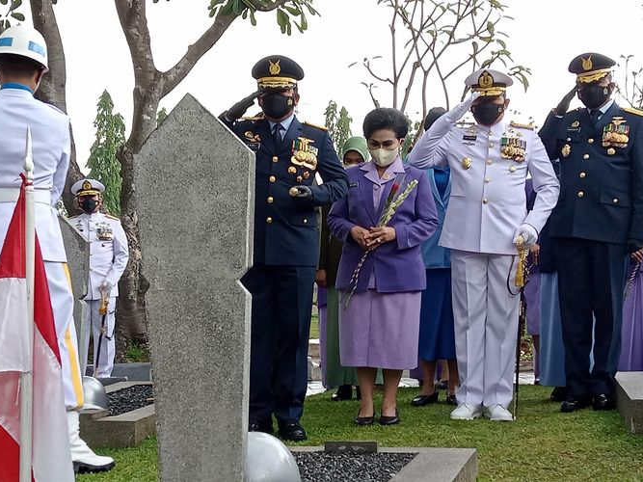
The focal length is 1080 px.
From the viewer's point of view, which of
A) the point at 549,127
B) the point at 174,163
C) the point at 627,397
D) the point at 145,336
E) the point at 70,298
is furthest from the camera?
the point at 145,336

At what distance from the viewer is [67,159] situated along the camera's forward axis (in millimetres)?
5096

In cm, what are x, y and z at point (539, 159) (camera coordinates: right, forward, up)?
(144, 713, 54)

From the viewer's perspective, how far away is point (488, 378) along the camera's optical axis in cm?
693

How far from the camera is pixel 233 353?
374 cm

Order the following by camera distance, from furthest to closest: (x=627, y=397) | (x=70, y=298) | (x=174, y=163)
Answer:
(x=627, y=397)
(x=70, y=298)
(x=174, y=163)

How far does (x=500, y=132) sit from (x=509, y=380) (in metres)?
1.61

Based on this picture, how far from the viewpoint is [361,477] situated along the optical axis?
182 inches

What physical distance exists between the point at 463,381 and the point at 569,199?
140 cm

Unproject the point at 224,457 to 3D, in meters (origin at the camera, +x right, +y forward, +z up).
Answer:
(-0.34, 3.75, -0.75)

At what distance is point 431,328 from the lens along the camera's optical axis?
8.06m

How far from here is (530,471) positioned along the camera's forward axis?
5.14m

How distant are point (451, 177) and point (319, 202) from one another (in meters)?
1.52

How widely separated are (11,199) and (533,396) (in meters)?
4.81

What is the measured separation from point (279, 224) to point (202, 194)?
2.38 metres

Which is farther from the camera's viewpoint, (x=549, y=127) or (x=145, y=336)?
(x=145, y=336)

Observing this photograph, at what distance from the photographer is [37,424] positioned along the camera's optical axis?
12.7 feet

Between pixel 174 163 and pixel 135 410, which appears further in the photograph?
pixel 135 410

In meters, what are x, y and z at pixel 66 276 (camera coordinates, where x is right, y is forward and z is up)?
(-1.16, 4.95, -0.16)

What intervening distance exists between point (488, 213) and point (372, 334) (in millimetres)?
1099

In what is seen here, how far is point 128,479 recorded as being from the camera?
16.8 ft

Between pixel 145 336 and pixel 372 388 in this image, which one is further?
pixel 145 336

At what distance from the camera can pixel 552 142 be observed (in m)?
7.46
